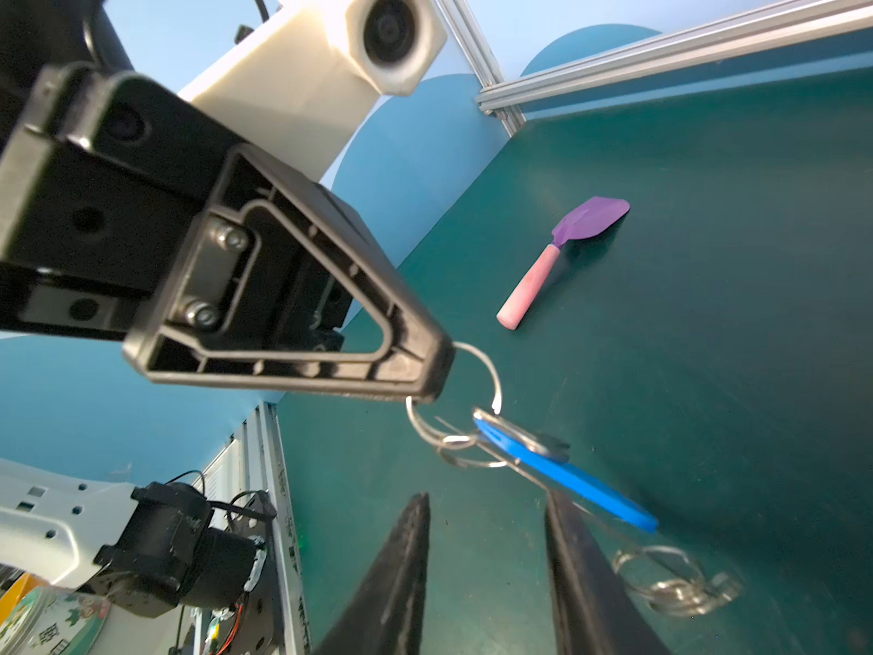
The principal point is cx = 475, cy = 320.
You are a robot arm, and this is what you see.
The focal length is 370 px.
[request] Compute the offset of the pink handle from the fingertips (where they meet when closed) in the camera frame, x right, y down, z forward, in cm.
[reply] 3.7, -4.2, 31.1
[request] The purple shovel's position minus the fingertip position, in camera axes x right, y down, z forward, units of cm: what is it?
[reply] 13.9, -14.8, 34.5
